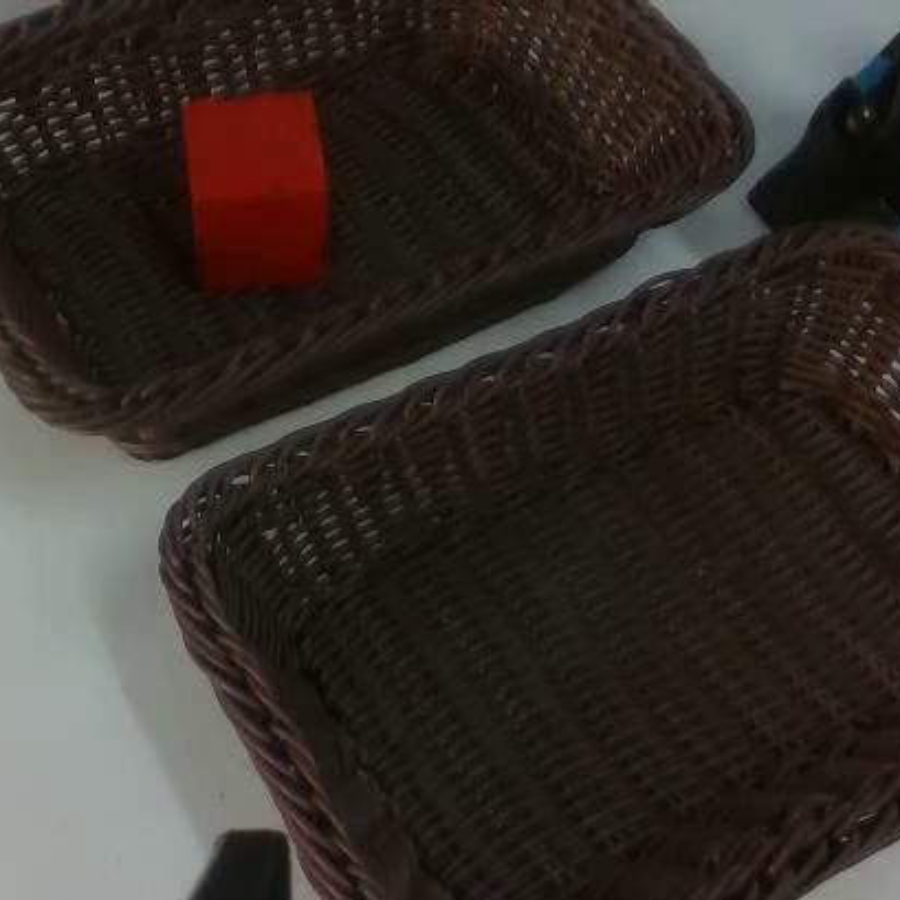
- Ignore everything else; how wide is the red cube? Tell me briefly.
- About 1.9 in across.
